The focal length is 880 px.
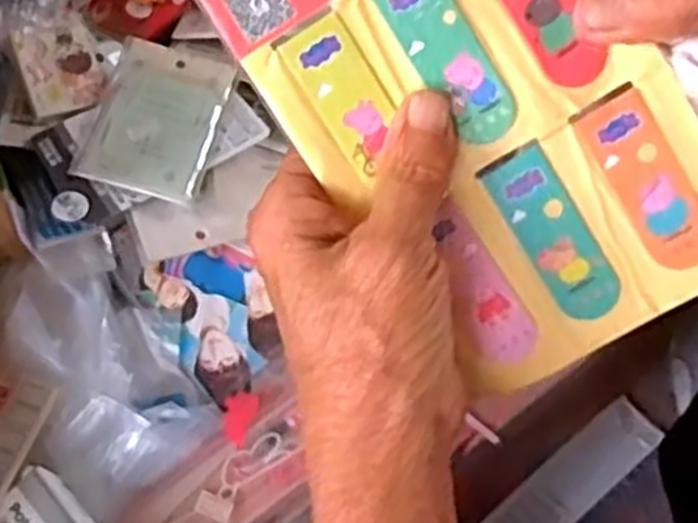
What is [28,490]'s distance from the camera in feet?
1.613

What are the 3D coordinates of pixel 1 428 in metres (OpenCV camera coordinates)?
(-0.208, 0.101, 0.514)

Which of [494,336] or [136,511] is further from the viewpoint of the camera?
[136,511]

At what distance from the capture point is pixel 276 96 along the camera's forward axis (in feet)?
0.867

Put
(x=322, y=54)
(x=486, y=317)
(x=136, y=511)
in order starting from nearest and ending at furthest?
(x=322, y=54)
(x=486, y=317)
(x=136, y=511)

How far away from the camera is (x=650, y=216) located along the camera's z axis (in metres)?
0.289

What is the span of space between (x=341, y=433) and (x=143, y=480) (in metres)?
0.309

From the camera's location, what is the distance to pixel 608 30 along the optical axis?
264 millimetres

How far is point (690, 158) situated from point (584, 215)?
0.113 ft

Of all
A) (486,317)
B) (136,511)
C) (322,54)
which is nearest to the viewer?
(322,54)

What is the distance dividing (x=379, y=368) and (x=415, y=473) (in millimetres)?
30

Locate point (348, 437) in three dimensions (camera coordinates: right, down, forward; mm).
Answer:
(-1, 48, 252)

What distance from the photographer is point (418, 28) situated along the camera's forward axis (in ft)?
0.868

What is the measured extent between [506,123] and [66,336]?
349 mm

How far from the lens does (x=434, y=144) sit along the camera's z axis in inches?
10.39

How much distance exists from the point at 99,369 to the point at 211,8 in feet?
1.081

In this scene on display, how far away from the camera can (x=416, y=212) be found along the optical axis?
0.840 feet

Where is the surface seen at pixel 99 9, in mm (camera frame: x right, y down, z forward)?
(-189, -191, 641)

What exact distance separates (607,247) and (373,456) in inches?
4.07

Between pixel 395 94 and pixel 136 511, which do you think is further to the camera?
pixel 136 511

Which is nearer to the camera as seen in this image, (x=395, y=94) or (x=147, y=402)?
(x=395, y=94)

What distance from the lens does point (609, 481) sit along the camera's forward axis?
749 millimetres

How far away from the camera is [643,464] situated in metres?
0.756
